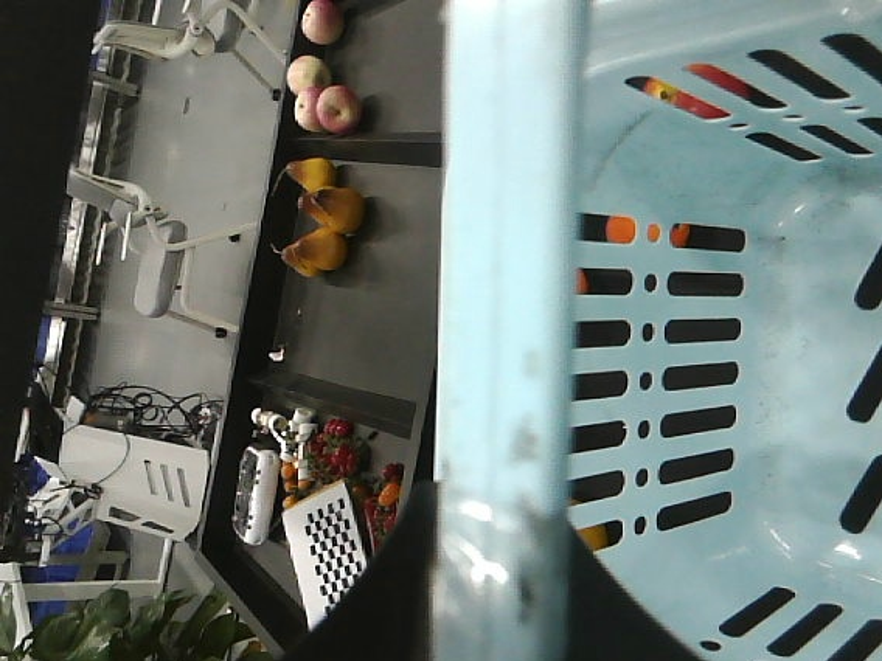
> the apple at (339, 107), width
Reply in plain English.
The apple at (339, 107): about 7.4cm.
